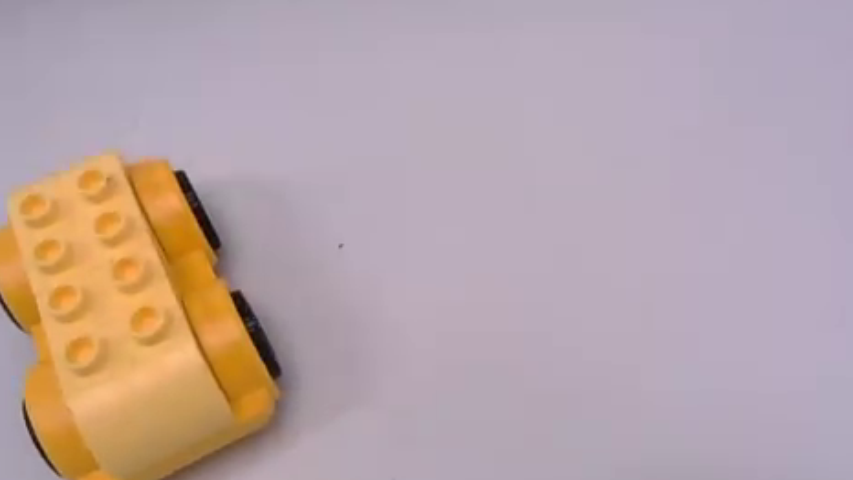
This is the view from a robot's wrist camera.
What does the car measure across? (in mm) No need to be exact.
roughly 52 mm
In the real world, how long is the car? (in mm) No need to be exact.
roughly 88 mm
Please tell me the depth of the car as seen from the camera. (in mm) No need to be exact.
roughly 173 mm
